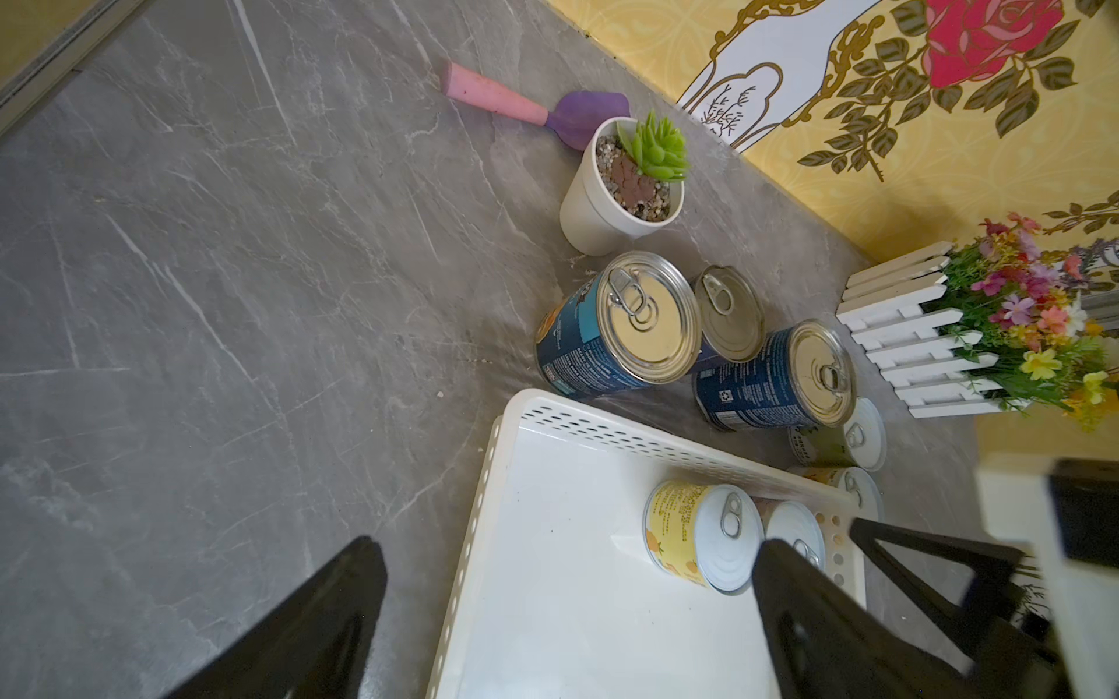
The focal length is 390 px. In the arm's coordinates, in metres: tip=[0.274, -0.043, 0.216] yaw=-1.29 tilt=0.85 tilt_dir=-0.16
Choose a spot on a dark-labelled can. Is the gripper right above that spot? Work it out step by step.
Dark-labelled can: pixel (619, 336)
Going straight down, the gripper lands at: (434, 493)
Gap right in the picture ≈ 0.091 m
Gap up in the picture ≈ 0.093 m
Picture right, in the arm's axes = (cos(yaw), sin(yaw)) = (cos(-1.29), sin(-1.29)) = (0.277, -0.961)
Picture up, in the arm's axes = (-sin(yaw), cos(yaw)) = (0.961, 0.277)
Move = gap right × picture right + gap up × picture up = 0.091 × (0.277, -0.961) + 0.093 × (0.961, 0.277) = (0.115, -0.062) m
Target = tip + move = (0.274, -0.043) + (0.115, -0.062) = (0.389, -0.105) m
Length of the move = √(0.115² + (-0.062)²) = 0.131 m
Lined up (within 0.02 m)? 0.131 ≥ 0.02, so no
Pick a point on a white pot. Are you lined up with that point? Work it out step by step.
White pot: pixel (596, 224)
Going straight down, the gripper lands at: (434, 493)
Gap right in the picture ≈ 0.109 m
Gap up in the picture ≈ 0.202 m
Picture right, in the arm's axes = (cos(yaw), sin(yaw)) = (cos(-1.29), sin(-1.29)) = (0.277, -0.961)
Picture up, in the arm's axes = (-sin(yaw), cos(yaw)) = (0.961, 0.277)
Move = gap right × picture right + gap up × picture up = 0.109 × (0.277, -0.961) + 0.202 × (0.961, 0.277) = (0.224, -0.049) m
Target = tip + move = (0.274, -0.043) + (0.224, -0.049) = (0.498, -0.092) m
Length of the move = √(0.224² + (-0.049)²) = 0.229 m
Lined up (within 0.02 m)? 0.229 ≥ 0.02, so no
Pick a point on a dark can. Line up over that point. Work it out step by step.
Dark can: pixel (732, 318)
Going straight down, the gripper lands at: (434, 493)
Gap right in the picture ≈ 0.198 m
Gap up in the picture ≈ 0.119 m
Picture right, in the arm's axes = (cos(yaw), sin(yaw)) = (cos(-1.29), sin(-1.29)) = (0.277, -0.961)
Picture up, in the arm's axes = (-sin(yaw), cos(yaw)) = (0.961, 0.277)
Move = gap right × picture right + gap up × picture up = 0.198 × (0.277, -0.961) + 0.119 × (0.961, 0.277) = (0.169, -0.157) m
Target = tip + move = (0.274, -0.043) + (0.169, -0.157) = (0.443, -0.200) m
Length of the move = √(0.169² + (-0.157)²) = 0.231 m
Lined up before the move (within 0.02 m)? 0.231 ≥ 0.02, so no
